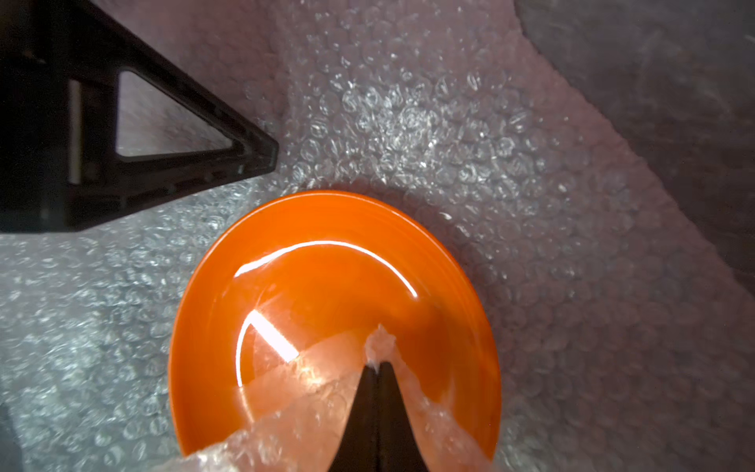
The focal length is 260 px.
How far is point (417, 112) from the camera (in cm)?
13.8
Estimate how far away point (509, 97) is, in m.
0.131
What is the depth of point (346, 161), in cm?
14.3
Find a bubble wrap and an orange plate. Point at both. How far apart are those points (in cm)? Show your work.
Bubble wrap: at (413, 105), depth ≈ 13.9 cm
Orange plate: at (326, 266), depth ≈ 13.3 cm
Difference across the image ≈ 9.0 cm
Depth difference = 13.9 - 13.3 = 0.6 cm
Distance = √(difference across the image² + depth difference²) = √(9.0² + 0.6²) = 9.0 cm
